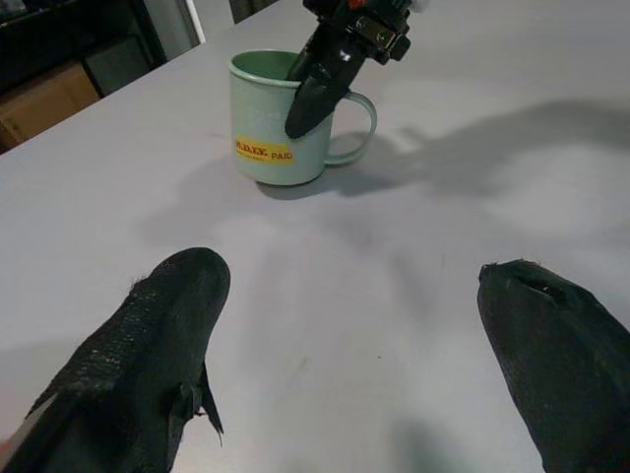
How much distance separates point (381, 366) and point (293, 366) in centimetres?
4.6

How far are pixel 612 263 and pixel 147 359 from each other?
254 mm

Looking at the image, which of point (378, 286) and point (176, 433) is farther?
point (378, 286)

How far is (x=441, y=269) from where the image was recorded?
244mm

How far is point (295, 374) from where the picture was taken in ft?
0.69

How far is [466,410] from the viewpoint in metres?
0.18

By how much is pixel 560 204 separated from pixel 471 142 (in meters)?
0.10

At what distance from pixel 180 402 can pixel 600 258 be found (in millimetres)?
248

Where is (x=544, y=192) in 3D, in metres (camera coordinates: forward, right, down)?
(0.280, 0.159, -0.030)

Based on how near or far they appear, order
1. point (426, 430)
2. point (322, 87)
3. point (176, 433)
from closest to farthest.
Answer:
point (176, 433)
point (426, 430)
point (322, 87)

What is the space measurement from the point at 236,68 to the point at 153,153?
0.18 m

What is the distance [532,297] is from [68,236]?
35.3 cm

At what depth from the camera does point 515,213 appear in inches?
10.58

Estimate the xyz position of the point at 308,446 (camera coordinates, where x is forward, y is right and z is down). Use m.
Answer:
(0.185, -0.004, 0.097)

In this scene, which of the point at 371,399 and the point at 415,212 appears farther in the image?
the point at 415,212

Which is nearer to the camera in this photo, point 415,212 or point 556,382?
point 556,382

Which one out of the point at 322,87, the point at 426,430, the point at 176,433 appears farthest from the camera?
the point at 322,87

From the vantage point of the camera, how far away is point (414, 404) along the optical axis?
0.19m

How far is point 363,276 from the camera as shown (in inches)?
9.85

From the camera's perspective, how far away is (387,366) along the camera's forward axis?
207 millimetres

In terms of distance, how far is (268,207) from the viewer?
1.027 ft

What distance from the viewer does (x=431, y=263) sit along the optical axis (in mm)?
249

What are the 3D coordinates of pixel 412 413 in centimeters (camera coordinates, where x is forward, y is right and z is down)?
(18.8, 4.5, 8.3)
